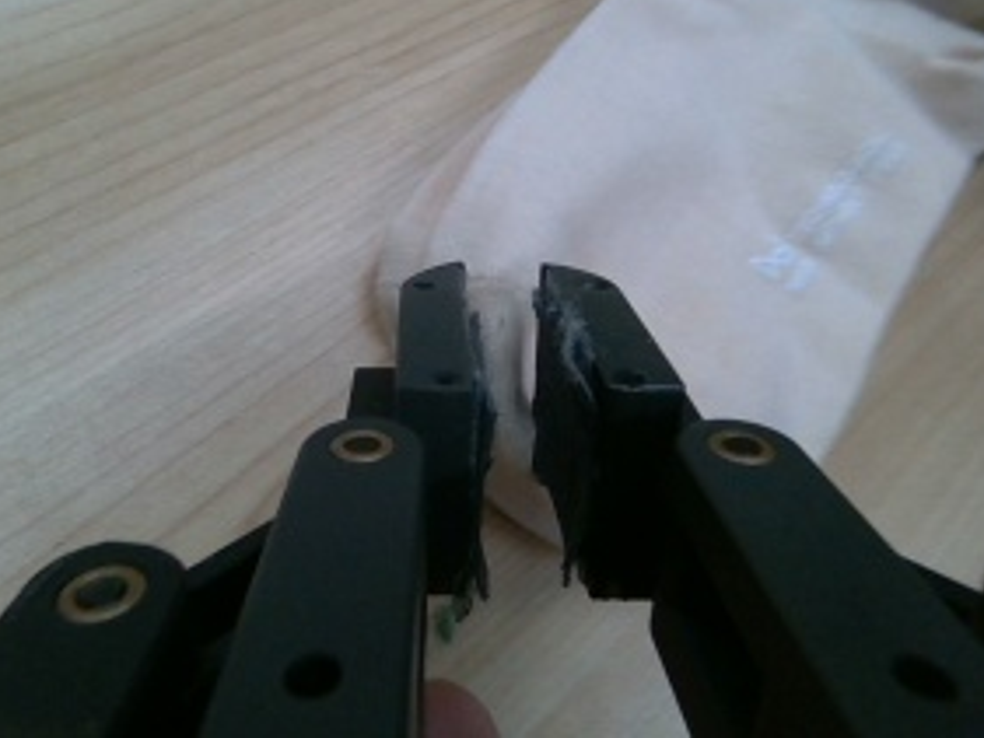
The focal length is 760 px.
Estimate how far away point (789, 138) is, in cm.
16.0
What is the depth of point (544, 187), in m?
0.123
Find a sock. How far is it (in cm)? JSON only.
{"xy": [730, 152], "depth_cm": 15.0}
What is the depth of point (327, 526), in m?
0.062
